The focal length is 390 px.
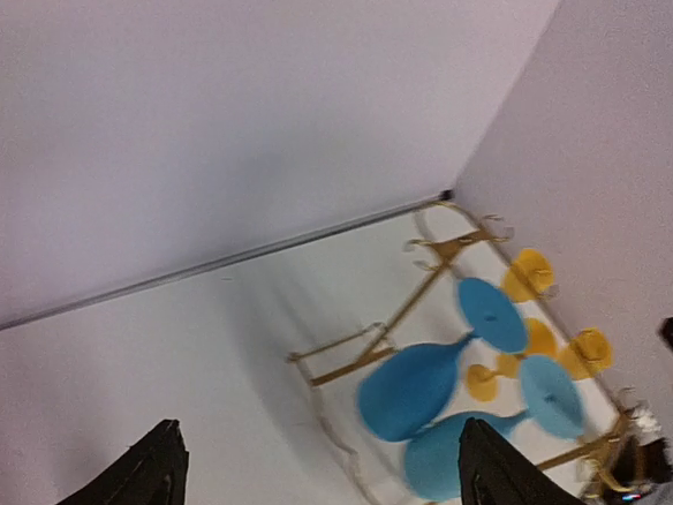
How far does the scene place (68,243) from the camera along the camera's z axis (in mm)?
434

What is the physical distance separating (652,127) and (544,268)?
36.7 centimetres

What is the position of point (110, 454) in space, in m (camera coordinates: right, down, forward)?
(-0.295, 0.269, 0.410)

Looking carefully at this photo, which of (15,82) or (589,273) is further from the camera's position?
(589,273)

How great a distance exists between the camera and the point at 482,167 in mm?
938

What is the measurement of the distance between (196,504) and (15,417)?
0.29 meters

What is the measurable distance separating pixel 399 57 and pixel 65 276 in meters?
0.57

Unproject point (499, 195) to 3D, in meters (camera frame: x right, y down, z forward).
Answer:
(0.415, -0.143, 0.932)

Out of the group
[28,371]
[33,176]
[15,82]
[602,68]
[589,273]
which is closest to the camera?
[15,82]

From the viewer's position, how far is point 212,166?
1.597ft

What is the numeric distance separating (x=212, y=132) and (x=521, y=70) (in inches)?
25.18

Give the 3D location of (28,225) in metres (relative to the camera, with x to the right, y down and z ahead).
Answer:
(-0.375, -0.030, 0.374)

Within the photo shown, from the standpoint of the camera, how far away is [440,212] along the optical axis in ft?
2.95

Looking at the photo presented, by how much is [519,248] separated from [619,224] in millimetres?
266

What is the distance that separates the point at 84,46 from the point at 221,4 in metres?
0.14

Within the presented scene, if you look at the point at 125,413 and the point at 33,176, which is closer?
the point at 33,176

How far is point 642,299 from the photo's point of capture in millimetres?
673

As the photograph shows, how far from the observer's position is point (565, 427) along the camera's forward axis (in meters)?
0.23

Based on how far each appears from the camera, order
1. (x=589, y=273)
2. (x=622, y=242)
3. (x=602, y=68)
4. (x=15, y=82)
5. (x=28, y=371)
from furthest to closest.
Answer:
(x=589, y=273)
(x=622, y=242)
(x=602, y=68)
(x=28, y=371)
(x=15, y=82)

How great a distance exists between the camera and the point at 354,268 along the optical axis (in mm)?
725

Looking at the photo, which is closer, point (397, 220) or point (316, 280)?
point (316, 280)

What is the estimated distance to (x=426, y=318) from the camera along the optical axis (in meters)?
0.69

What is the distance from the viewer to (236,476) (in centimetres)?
44.7
